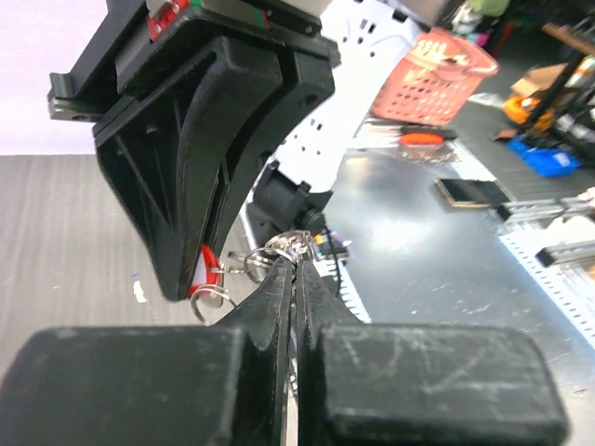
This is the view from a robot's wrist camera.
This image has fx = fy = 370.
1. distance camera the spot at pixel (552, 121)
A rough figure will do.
around 325 centimetres
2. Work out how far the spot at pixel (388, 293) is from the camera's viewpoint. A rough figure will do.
around 53 centimetres
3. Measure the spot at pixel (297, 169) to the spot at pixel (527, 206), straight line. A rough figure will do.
around 57 centimetres
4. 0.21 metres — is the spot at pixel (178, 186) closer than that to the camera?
yes
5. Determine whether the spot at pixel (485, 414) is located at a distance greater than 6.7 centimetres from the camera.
no
